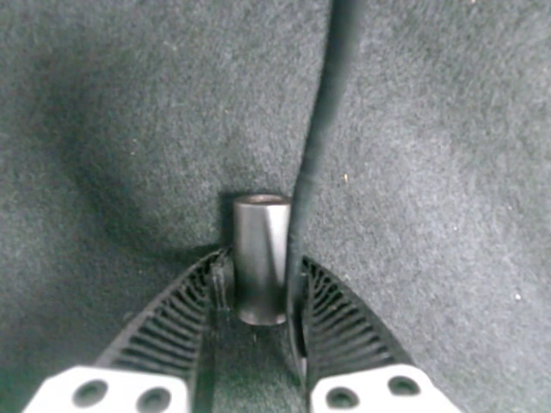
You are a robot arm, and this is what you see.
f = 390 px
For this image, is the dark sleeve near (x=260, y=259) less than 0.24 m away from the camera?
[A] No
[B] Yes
[B] Yes
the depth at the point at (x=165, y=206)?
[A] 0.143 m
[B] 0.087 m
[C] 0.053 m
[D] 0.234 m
[A] 0.143 m
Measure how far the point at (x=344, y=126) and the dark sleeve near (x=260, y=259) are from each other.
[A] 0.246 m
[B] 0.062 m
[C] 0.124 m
[B] 0.062 m
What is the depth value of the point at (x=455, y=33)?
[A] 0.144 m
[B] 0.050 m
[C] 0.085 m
[A] 0.144 m
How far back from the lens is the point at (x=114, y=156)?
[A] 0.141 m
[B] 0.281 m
[A] 0.141 m
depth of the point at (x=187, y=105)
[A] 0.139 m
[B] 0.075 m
[A] 0.139 m
